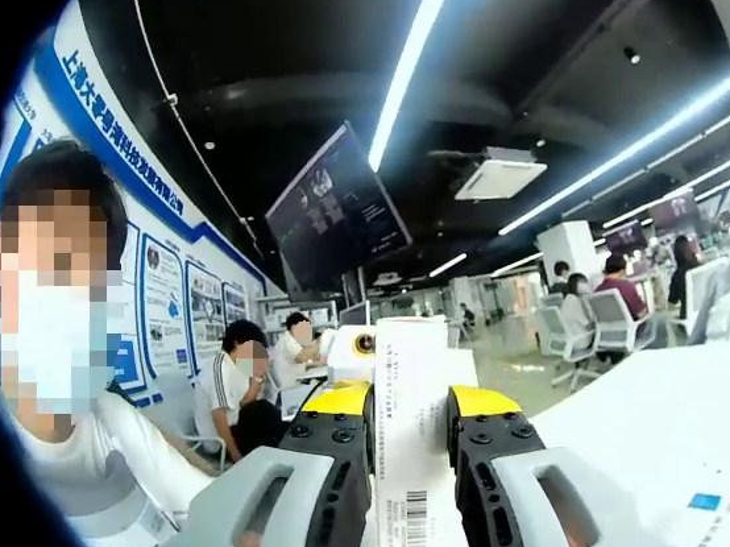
Give me the range from the camera to the spot at pixel (x=535, y=257). Give it in m.

From the viewpoint of this photo, the spot at pixel (x=535, y=257) is 4.90 m away.

Estimate the distance between the camera and the spot at pixel (x=481, y=222). Give it in m.

The z-distance from the camera to the spot at pixel (x=481, y=222) is 4.71 m.

Seen from the camera, which is farther off, the spot at pixel (x=281, y=102) or the spot at pixel (x=348, y=41)?

Given the spot at pixel (x=281, y=102) and the spot at pixel (x=348, y=41), the farther one from the lens is the spot at pixel (x=281, y=102).

distance from camera to the spot at pixel (x=306, y=92)? Give it in m.

From where the picture was taken, the spot at pixel (x=306, y=92) is about 1.94 m away.

Estimate the distance that separates the spot at pixel (x=306, y=92) and the spot at pixel (x=348, y=41). Give it in m.

The spot at pixel (x=306, y=92) and the spot at pixel (x=348, y=41) are 0.59 m apart.

